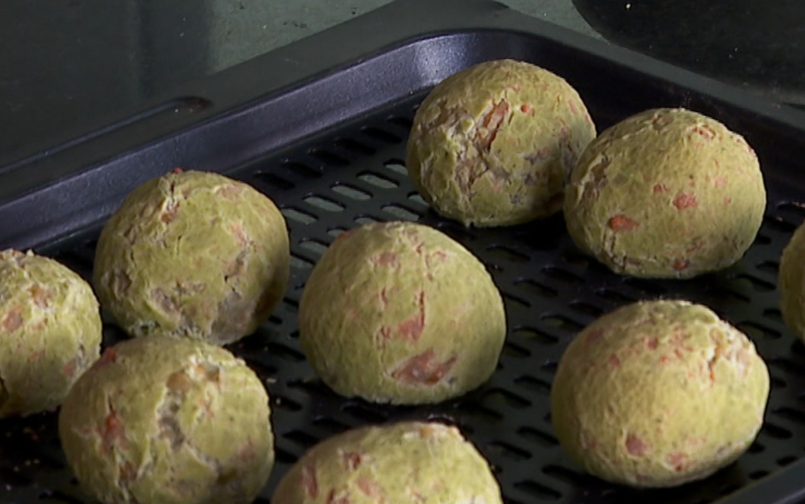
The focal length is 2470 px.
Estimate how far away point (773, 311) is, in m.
0.68
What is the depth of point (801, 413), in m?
0.64
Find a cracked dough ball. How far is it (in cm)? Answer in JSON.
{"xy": [658, 394], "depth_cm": 60.0}
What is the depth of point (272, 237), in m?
0.67
